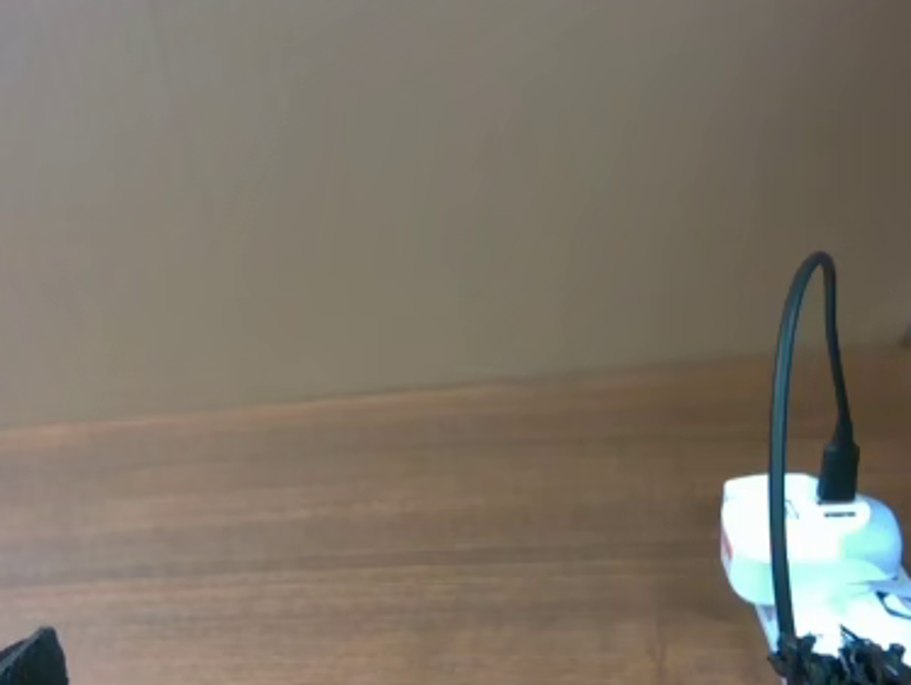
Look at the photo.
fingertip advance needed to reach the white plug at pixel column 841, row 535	20 cm
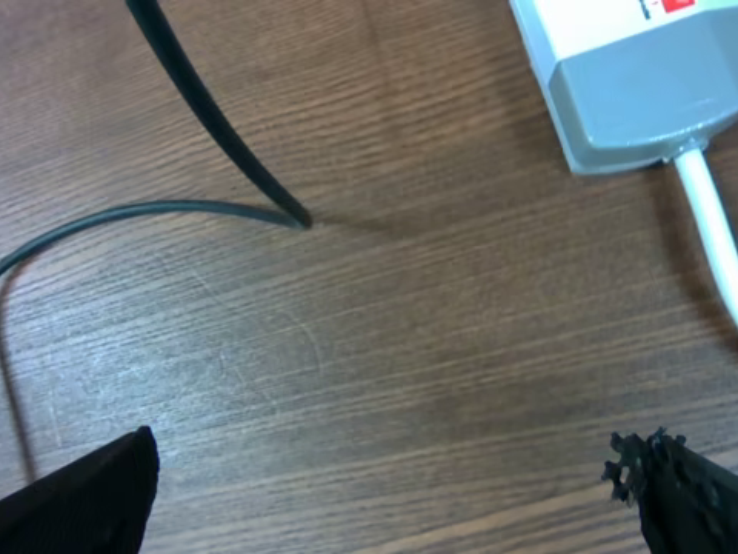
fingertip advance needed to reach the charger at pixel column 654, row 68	9 cm
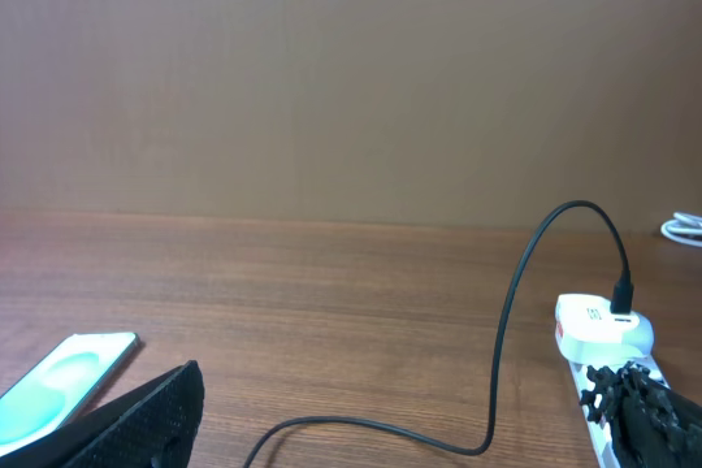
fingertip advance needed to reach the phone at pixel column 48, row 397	17 cm
